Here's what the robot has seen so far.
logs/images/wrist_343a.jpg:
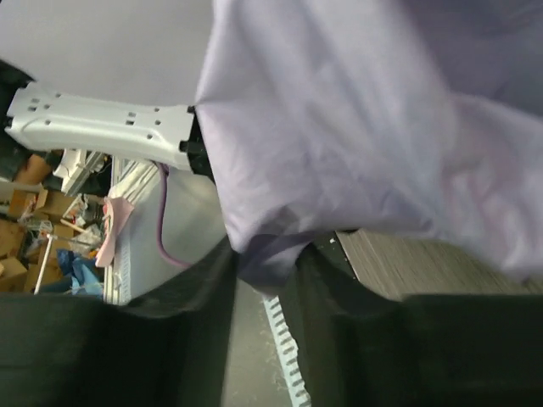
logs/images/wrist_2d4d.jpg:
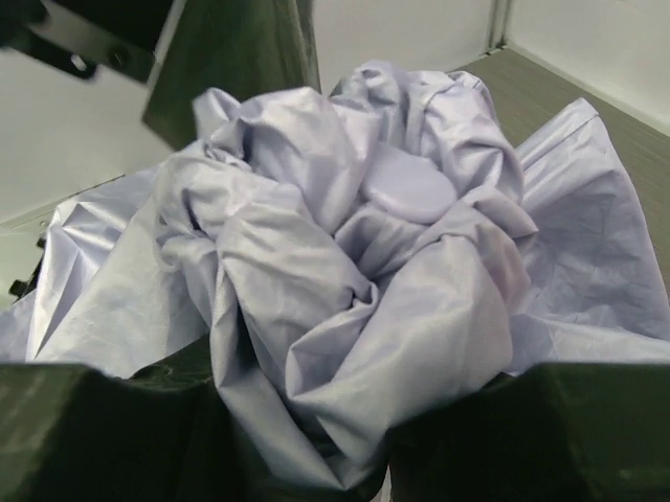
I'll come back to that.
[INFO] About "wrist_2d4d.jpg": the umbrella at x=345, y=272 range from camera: 3.1 inches.
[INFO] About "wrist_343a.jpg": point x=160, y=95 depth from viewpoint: 26.7 inches.
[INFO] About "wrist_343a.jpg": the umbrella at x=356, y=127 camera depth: 4.5 inches.
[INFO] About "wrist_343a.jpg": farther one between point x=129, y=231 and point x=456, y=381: Point x=129, y=231.
